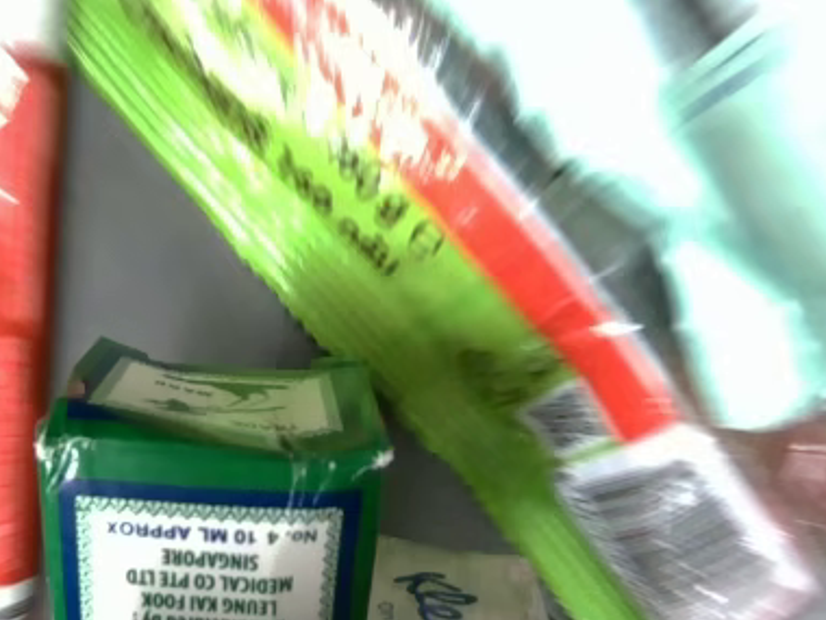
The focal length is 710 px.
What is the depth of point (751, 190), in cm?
6.9
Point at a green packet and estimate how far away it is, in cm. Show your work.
Pixel: (211, 464)
Opposite edges: (46, 558), (372, 565)
Size in pixels = √((372 - 46)² + (565 - 558)²) = 326 px
Actual size ≈ 2.7 cm
Distance from the camera = focal length × actual size / size in pixels = 710 × 2.7 / 326 = 5.9 cm
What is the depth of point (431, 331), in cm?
10.0
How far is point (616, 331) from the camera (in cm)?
8.9
